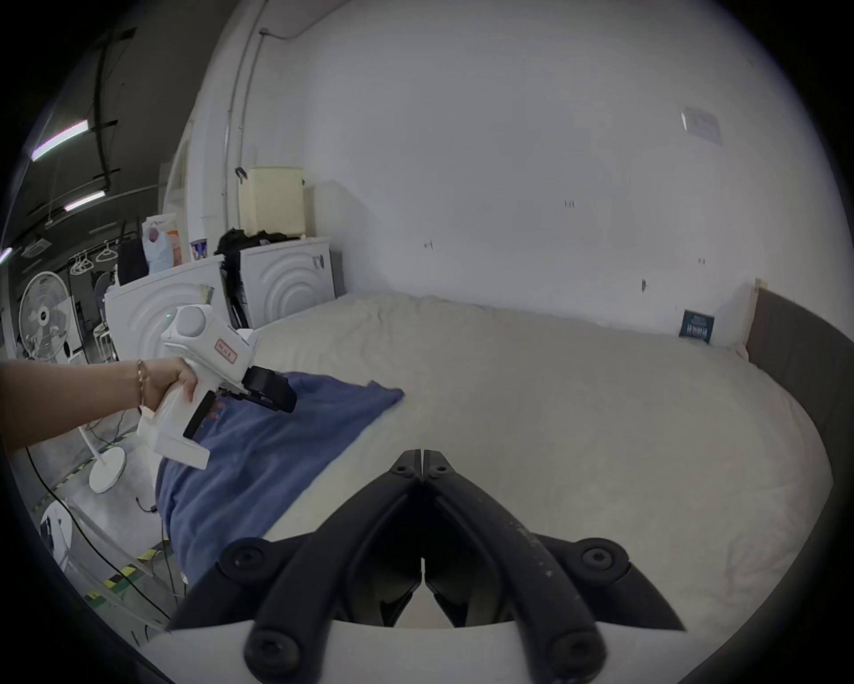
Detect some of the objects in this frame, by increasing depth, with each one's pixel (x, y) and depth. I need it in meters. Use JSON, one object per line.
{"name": "blue cloth", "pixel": [261, 459], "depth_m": 0.308}
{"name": "black cloth", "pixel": [230, 245], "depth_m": 1.007}
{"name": "white washing machine", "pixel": [279, 280], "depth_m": 1.103}

